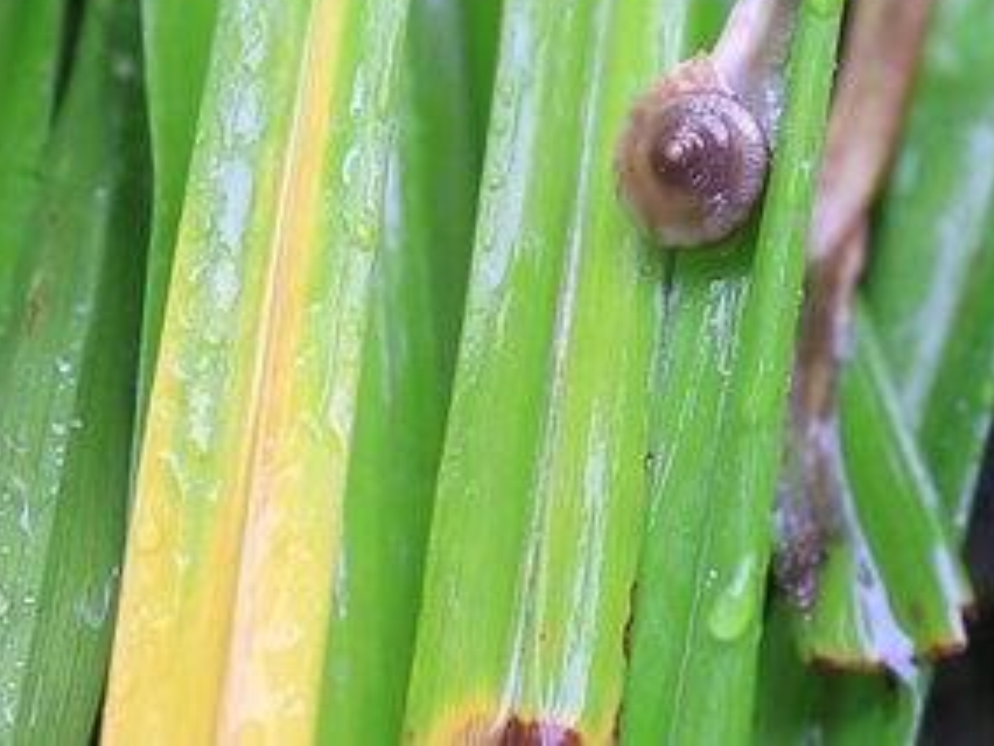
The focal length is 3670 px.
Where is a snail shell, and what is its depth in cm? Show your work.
Pixel: (691, 159)
Edge pixels: (687, 243), (698, 57)
Apparent size = √((698 - 687)² + (243 - 57)²) = 186 px
True size ≈ 1.2 cm
Depth = focal length · true size / apparent size = 3670 · 1.2 / 186 = 23.7 cm
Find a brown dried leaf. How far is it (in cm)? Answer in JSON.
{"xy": [873, 85], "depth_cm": 27.8}
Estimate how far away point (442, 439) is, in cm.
24.7
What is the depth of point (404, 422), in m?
0.25
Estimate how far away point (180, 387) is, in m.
0.24
